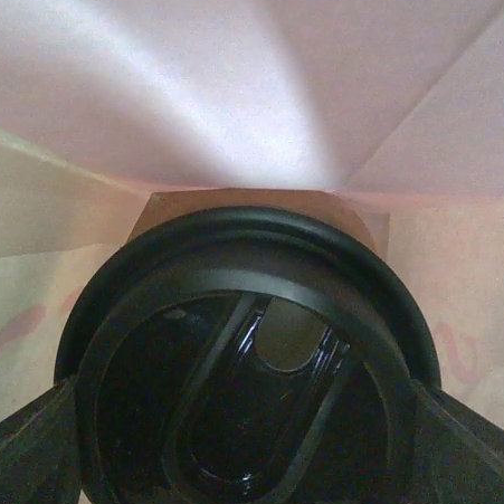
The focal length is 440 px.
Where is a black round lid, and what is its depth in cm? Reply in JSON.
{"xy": [246, 349], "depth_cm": 9.4}
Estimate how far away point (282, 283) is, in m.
0.083
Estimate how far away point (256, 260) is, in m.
0.087
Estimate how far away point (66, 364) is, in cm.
10.3
